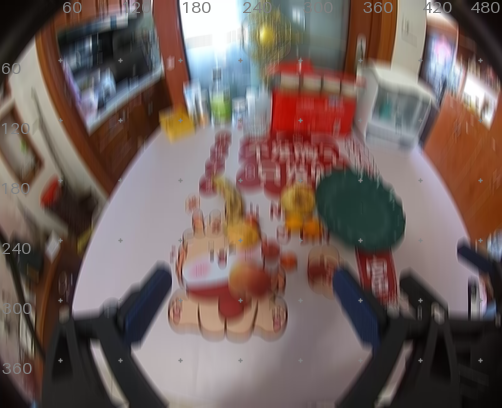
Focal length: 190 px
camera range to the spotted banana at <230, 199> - 39.3cm
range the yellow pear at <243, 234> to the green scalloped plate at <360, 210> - 27.7cm
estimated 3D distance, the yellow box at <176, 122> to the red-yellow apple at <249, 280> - 58.5cm
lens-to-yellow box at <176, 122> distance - 59.2cm
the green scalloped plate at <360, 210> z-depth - 39.2cm
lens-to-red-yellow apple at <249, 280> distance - 26.9cm
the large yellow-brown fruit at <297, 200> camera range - 36.3cm
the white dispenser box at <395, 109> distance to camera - 43.8cm
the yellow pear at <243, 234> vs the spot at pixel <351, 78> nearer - the yellow pear at <243, 234>
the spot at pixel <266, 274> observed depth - 28.4cm
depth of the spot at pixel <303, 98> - 46.8cm
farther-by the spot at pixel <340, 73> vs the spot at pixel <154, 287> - 44.0cm
